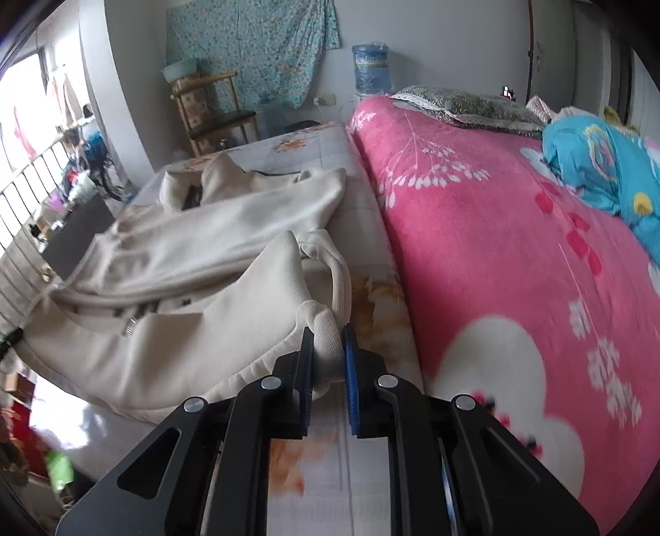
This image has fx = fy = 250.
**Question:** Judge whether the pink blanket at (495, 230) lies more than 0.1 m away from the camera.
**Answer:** Yes.

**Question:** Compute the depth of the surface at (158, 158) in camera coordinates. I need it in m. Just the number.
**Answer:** 1.386

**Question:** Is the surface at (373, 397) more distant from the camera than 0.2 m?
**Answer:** No.

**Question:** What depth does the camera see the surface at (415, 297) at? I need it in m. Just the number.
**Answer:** 0.225

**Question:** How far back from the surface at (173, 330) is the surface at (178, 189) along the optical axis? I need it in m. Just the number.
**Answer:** 0.184

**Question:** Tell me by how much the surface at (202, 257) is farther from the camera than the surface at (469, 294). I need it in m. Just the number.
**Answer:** 0.071

